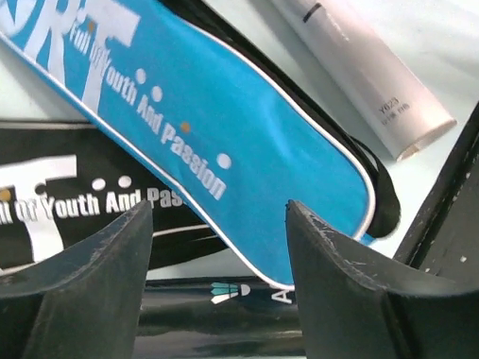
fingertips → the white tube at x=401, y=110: 0.278 metres.
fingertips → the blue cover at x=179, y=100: 0.146 metres.
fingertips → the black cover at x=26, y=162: 0.278 metres.
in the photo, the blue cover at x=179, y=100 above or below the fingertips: Above.
